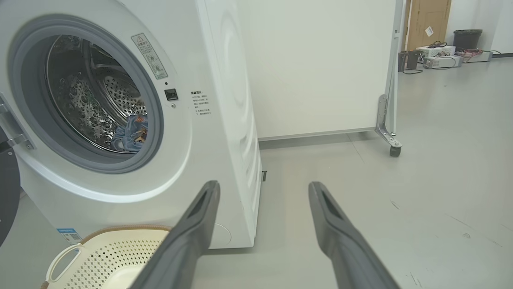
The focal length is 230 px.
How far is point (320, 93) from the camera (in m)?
0.966
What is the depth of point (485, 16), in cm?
182.2
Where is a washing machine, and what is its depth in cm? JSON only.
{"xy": [105, 98], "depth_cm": 70.2}
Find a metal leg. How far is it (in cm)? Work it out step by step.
Position in the image: (382, 130)
Edge pixels: (378, 104), (394, 156)
Size in pixels = √((394 - 378)² + (156 - 104)²) = 54 px
Real size ≈ 23.4 cm
Depth = focal length × real size / size in pixels = 230 × 23.4 / 54 = 99.7 cm
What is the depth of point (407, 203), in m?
0.711
